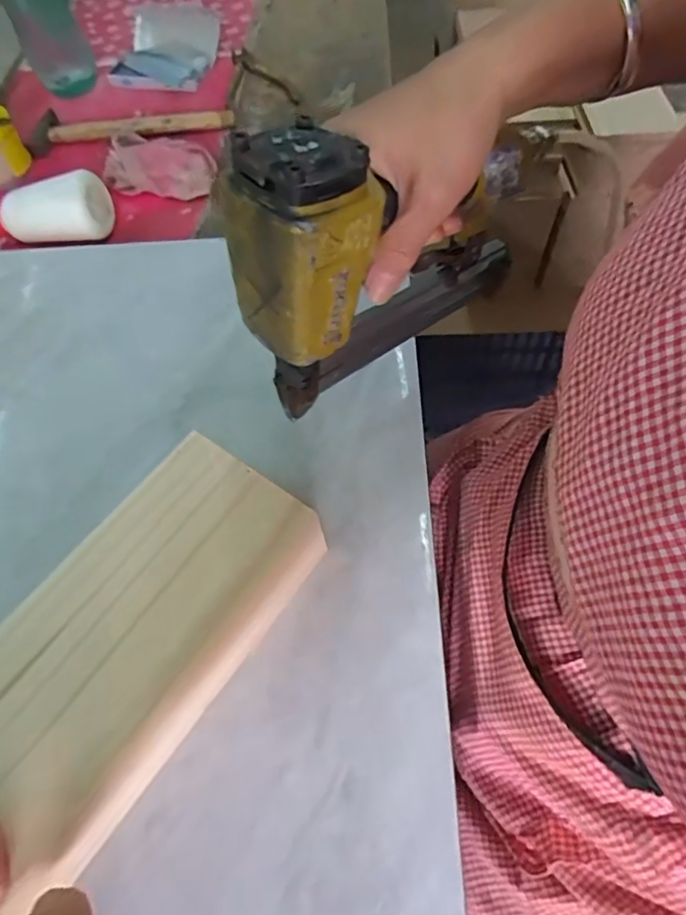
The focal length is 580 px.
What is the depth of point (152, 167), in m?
0.615
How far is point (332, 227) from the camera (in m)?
0.304
